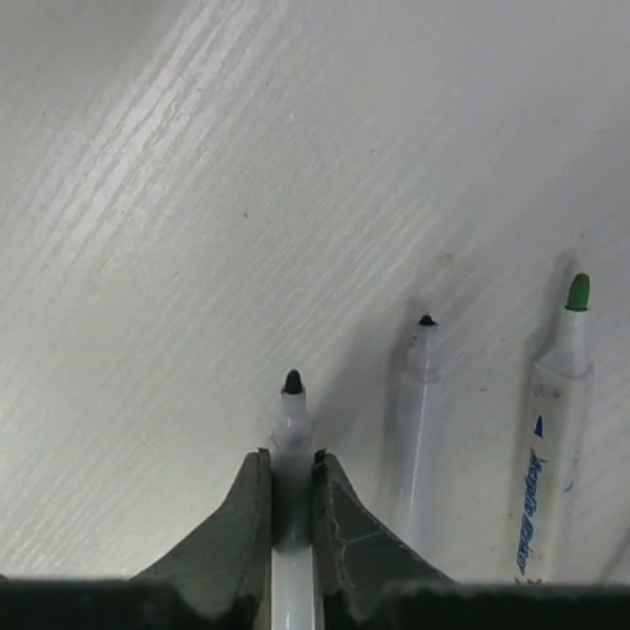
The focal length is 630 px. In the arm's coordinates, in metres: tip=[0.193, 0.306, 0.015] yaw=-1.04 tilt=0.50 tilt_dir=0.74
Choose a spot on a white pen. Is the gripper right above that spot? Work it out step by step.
White pen: pixel (291, 436)
Spot straight below the gripper: (298, 448)
Error right in the picture ≈ 0.000 m
Error up in the picture ≈ 0.010 m
Picture right, in the arm's axes = (cos(yaw), sin(yaw)) = (cos(-1.04), sin(-1.04)) = (0.506, -0.862)
Picture up, in the arm's axes = (-sin(yaw), cos(yaw)) = (0.862, 0.506)
Move = error right * picture right + error up * picture up = 0.000 * (0.506, -0.862) + 0.010 * (0.862, 0.506) = (0.009, 0.005) m
Target = tip + move = (0.193, 0.306) + (0.009, 0.005) = (0.202, 0.311) m
Length of the move = sqrt(0.009^2 + 0.005^2) = 0.010 m
Lined up (within 0.02 m)? 0.010 < 0.02, so yes
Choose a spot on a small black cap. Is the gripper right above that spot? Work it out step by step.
Small black cap: pixel (294, 386)
Spot straight below the gripper: (298, 448)
Error right in the picture ≈ 0.000 m
Error up in the picture ≈ 0.020 m
Picture right, in the arm's axes = (cos(yaw), sin(yaw)) = (cos(-1.04), sin(-1.04)) = (0.506, -0.862)
Picture up, in the arm's axes = (-sin(yaw), cos(yaw)) = (0.862, 0.506)
Move = error right * picture right + error up * picture up = 0.000 * (0.506, -0.862) + 0.020 * (0.862, 0.506) = (0.017, 0.010) m
Target = tip + move = (0.193, 0.306) + (0.017, 0.010) = (0.210, 0.316) m
Length of the move = sqrt(0.017^2 + 0.010^2) = 0.01972 m
Lined up (within 0.02 m)? 0.01972 < 0.02, so yes
